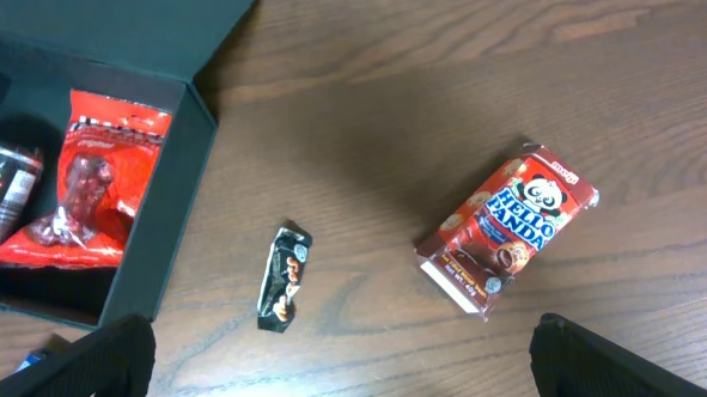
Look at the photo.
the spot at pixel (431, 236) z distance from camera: 32.8 cm
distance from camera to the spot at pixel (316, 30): 38.8 cm
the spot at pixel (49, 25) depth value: 28.7 cm
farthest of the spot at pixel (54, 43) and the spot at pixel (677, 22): the spot at pixel (677, 22)
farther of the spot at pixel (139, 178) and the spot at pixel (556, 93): the spot at pixel (556, 93)
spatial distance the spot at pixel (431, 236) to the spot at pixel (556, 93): 20.6 cm
